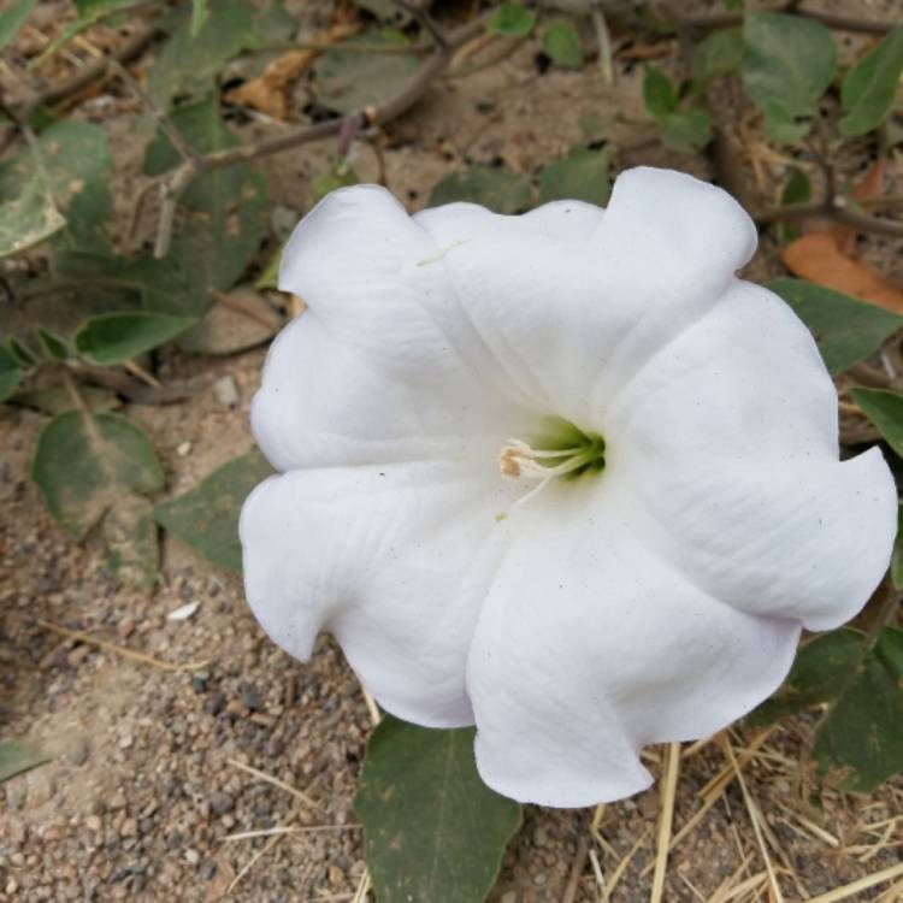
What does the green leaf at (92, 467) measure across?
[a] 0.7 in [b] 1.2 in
b
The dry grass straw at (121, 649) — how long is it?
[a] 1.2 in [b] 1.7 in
b
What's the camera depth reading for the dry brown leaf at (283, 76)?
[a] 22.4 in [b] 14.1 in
a
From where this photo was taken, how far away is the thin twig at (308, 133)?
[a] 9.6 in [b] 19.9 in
b
